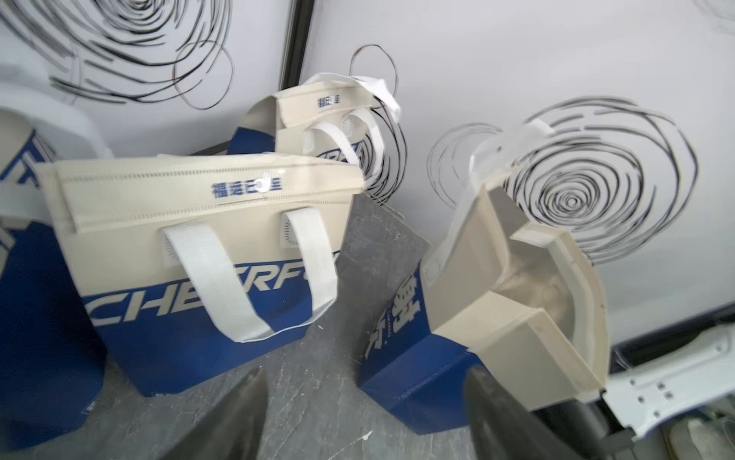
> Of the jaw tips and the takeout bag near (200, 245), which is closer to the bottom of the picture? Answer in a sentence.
The jaw tips are nearer the bottom of the picture than the takeout bag near (200, 245).
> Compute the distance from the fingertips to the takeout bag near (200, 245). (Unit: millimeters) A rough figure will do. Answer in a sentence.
From the fingertips, the distance to the takeout bag near (200, 245) comes to 138 mm.
